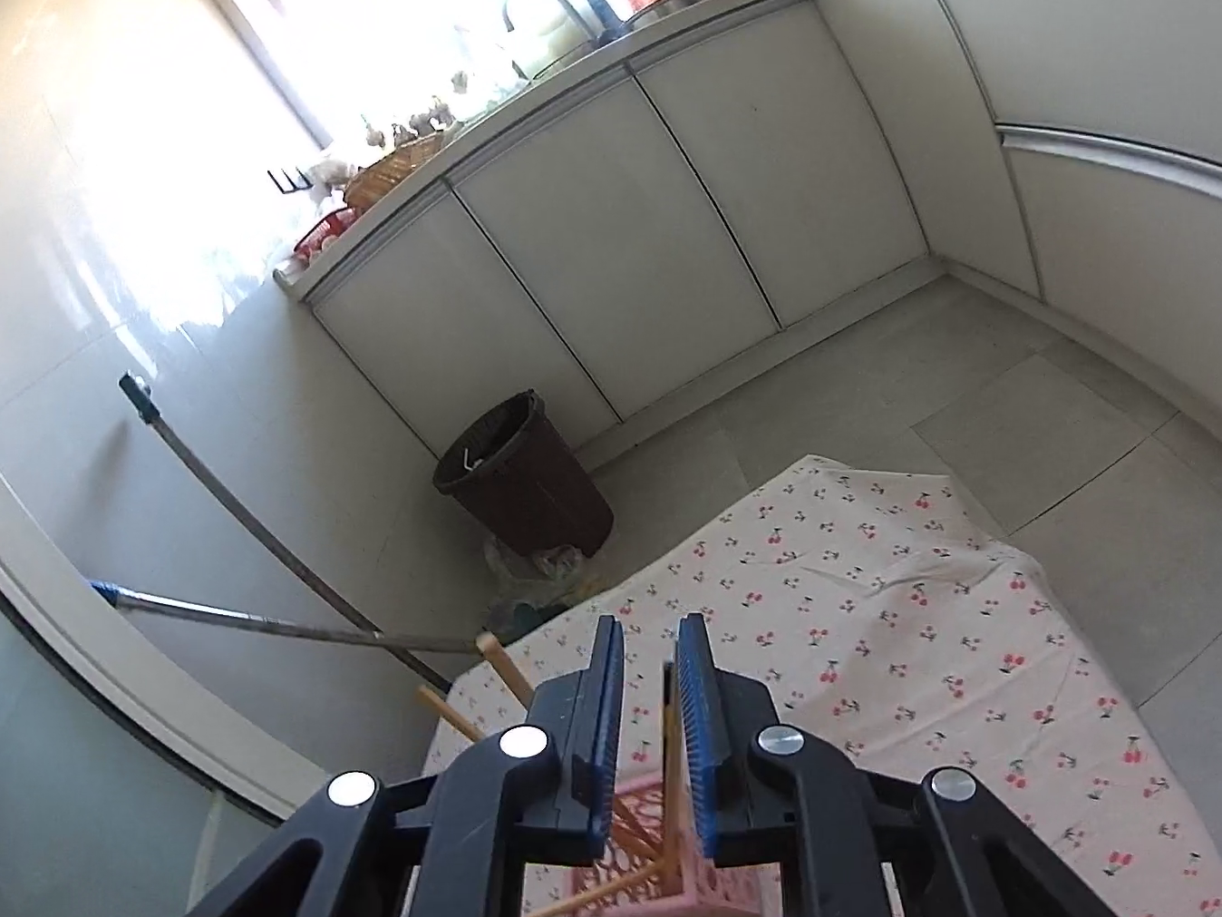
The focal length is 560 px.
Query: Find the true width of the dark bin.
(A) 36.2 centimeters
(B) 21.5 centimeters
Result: (B) 21.5 centimeters
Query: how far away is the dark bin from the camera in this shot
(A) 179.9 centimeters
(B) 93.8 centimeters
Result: (B) 93.8 centimeters
